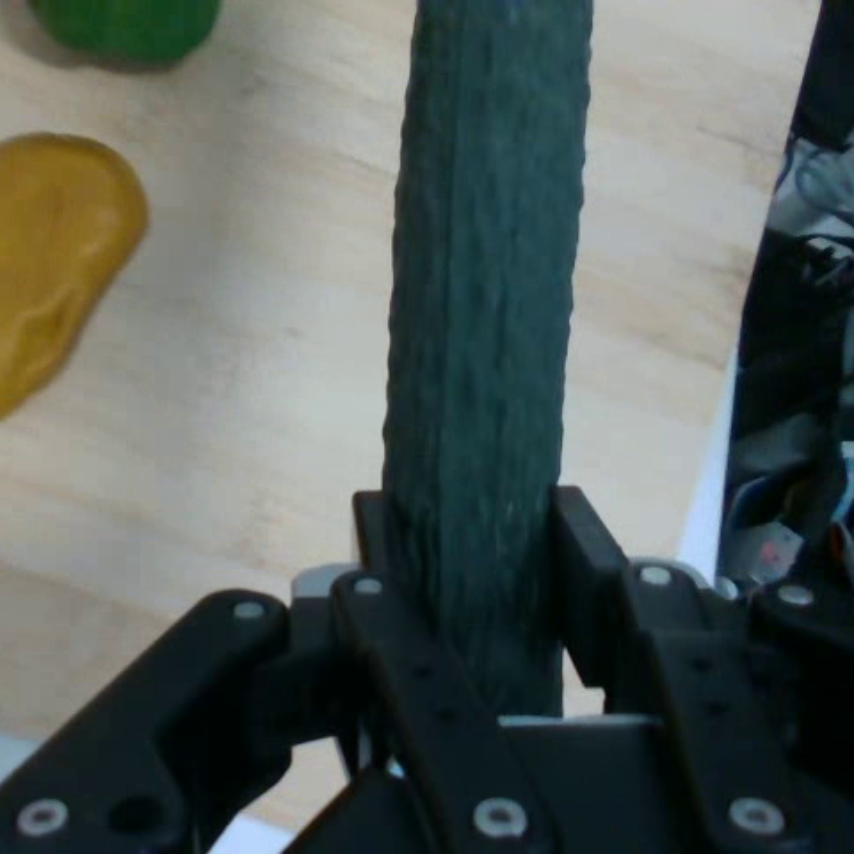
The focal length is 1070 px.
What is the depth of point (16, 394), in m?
0.308
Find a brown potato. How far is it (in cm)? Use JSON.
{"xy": [4, 271], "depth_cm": 29.7}
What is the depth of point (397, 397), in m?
0.185
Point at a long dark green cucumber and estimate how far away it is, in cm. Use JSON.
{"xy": [491, 303], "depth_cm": 17.6}
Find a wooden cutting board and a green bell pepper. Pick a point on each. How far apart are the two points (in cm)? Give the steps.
Wooden cutting board: pixel (228, 410), depth ~ 34.3 cm
Green bell pepper: pixel (128, 27), depth ~ 33.8 cm
Offset across the image ~ 12.3 cm
Depth offset = 34.3 - 33.8 = 0.5 cm
Straight-line distance = sqrt(offset across the image**2 + depth offset**2) = sqrt(12.3**2 + 0.5**2) = 12.3 cm
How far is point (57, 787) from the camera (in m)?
0.108
